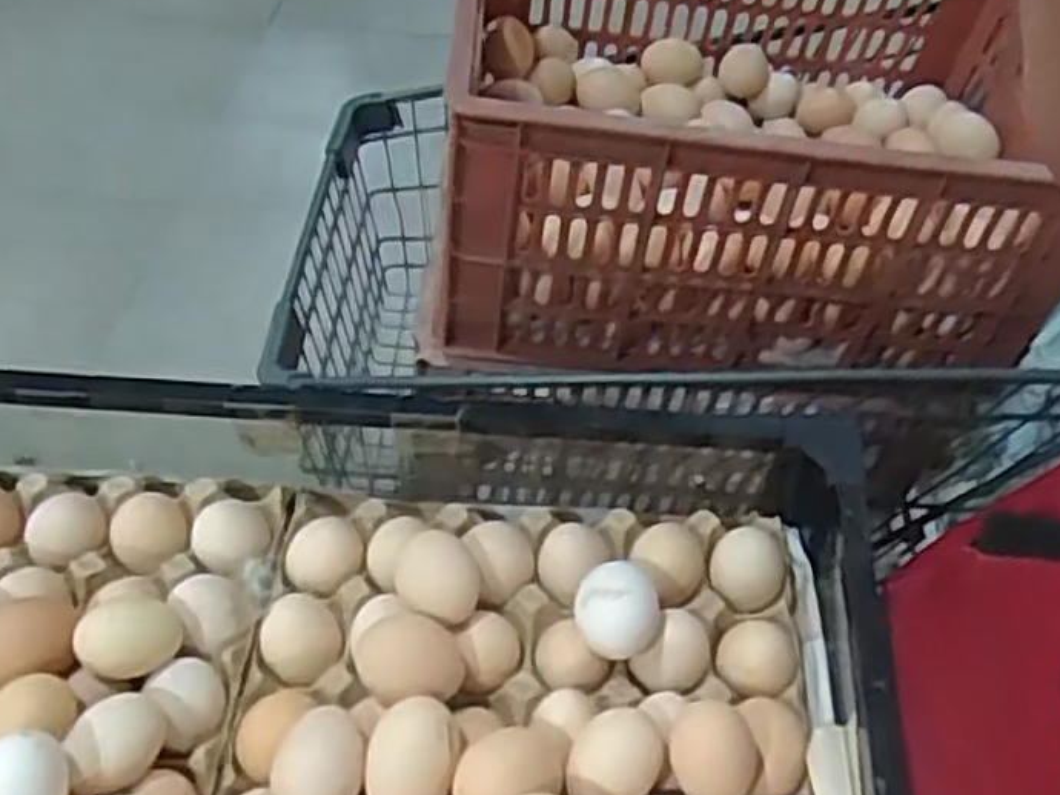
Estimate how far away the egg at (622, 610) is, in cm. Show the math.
Endpoints: (617, 560), (617, 661)
Physical span: about 5.4 cm
Span in pixels = 661 - 560 = 101 px
Focal length: about 1030 px
Distance = focal length * physical span / span in pixels = 1030 * 5.4 / 101 = 55.1 cm
